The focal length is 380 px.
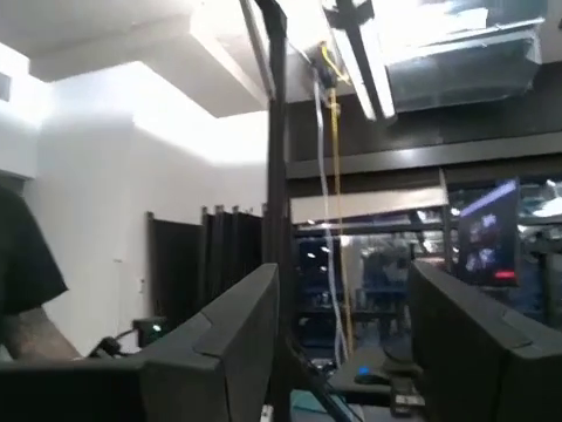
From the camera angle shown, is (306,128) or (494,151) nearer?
(494,151)

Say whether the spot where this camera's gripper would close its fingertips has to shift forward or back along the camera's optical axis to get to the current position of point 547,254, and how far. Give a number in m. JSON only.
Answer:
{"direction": "forward", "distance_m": 1.168}

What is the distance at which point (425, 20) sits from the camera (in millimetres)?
2255

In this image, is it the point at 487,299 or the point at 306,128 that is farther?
the point at 306,128

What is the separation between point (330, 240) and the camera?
12.945 ft

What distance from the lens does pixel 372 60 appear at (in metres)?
2.047

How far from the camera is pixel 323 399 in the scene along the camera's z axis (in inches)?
30.32

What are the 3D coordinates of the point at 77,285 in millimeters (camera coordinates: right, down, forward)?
(-1551, 569, 3011)

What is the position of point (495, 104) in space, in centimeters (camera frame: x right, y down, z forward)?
(198.8, -98.2, 337.4)

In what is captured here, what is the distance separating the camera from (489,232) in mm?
1213

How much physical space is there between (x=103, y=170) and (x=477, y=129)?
3.269m

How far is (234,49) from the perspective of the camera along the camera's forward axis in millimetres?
3235

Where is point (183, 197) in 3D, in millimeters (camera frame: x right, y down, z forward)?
(-887, -125, 3554)

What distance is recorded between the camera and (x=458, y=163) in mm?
3465

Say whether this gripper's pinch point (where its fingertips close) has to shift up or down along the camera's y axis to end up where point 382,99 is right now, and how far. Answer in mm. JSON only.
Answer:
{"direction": "up", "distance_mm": 747}

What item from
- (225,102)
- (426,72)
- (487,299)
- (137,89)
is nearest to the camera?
(487,299)

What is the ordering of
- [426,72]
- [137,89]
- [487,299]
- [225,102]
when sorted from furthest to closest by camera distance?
[225,102] > [137,89] > [426,72] > [487,299]

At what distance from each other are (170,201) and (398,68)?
2.209 metres

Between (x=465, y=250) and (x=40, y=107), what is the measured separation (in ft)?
11.750

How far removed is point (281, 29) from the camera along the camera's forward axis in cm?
92.0

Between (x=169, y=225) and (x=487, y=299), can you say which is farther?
(x=169, y=225)

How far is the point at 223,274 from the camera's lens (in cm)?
291.9

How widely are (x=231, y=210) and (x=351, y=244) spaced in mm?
1455

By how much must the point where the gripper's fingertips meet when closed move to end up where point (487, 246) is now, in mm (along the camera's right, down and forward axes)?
(672, 100, 1114)

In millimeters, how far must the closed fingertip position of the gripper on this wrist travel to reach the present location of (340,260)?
3883

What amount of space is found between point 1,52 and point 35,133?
0.657 m

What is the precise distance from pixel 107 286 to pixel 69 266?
401 millimetres
